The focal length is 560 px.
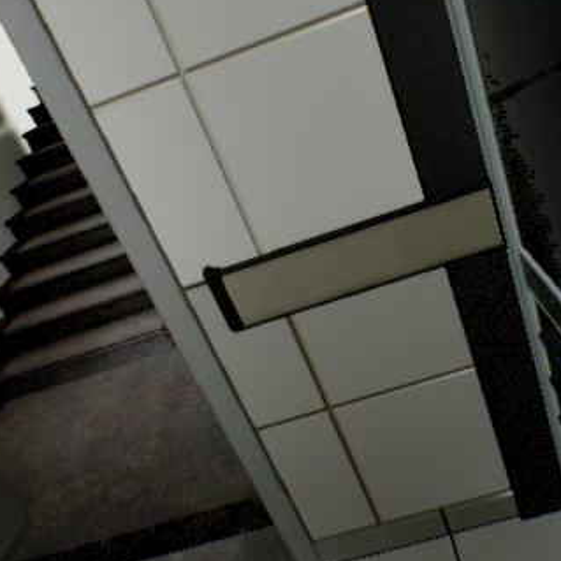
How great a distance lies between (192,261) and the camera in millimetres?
1454

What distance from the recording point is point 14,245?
15.0ft

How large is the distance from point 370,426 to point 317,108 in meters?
0.95

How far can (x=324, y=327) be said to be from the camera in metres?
1.54

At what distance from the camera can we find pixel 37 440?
333cm

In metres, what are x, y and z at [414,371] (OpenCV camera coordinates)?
(0.38, 0.25, 1.60)

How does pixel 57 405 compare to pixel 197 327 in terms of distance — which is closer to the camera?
pixel 197 327

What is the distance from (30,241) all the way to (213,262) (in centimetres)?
350

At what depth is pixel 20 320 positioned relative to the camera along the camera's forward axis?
407cm

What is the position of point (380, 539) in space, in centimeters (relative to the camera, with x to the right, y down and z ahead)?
(33, 83, 189)

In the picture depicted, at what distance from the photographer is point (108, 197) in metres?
1.35

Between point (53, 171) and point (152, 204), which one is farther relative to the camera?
point (53, 171)

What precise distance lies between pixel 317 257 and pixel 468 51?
1.90 ft

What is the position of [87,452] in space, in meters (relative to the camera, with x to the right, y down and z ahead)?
(-0.98, 0.87, 3.04)

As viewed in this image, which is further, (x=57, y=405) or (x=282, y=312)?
(x=57, y=405)

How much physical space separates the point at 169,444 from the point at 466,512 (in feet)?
4.95

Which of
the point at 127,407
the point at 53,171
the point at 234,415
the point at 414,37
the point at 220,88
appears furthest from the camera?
the point at 53,171

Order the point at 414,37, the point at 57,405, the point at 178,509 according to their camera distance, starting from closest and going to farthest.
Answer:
the point at 414,37 → the point at 178,509 → the point at 57,405

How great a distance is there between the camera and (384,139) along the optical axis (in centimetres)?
128

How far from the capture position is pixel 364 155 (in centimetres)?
130

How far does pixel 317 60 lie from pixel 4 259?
3.86 meters

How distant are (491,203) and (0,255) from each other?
4.09 meters
